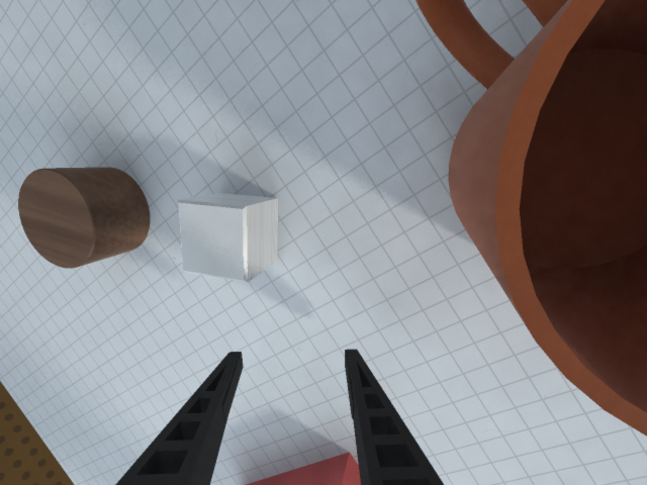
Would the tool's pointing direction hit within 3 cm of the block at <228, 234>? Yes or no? No.
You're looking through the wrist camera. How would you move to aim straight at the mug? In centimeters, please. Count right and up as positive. 9.6, 7.5
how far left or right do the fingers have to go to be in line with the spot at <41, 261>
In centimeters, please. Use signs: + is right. -16.4
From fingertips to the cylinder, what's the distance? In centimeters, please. 11.3
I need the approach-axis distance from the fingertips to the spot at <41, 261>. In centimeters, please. 7.9
